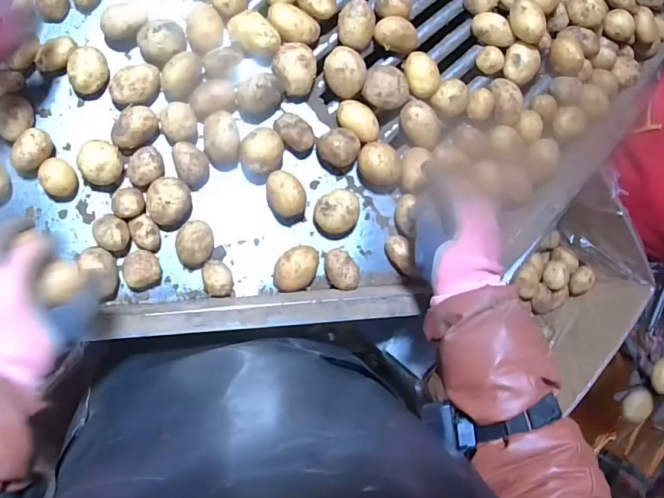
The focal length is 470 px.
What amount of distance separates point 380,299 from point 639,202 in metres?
0.495

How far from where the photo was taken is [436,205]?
0.477 m

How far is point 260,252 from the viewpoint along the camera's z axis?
529mm

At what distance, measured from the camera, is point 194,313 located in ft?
1.539

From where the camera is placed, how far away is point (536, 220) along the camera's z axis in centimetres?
55.3

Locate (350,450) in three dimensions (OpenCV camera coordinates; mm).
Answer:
(12, 105, 232)

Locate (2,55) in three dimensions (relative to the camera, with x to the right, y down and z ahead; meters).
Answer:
(-0.292, -0.199, 0.336)

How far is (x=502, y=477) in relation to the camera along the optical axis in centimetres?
34.8

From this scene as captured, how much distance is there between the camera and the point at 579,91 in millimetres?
575

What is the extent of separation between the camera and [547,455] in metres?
0.333

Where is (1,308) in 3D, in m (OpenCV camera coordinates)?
(-0.248, 0.038, 0.290)

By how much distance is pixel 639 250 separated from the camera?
0.641 metres

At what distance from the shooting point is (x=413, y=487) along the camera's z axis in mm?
206
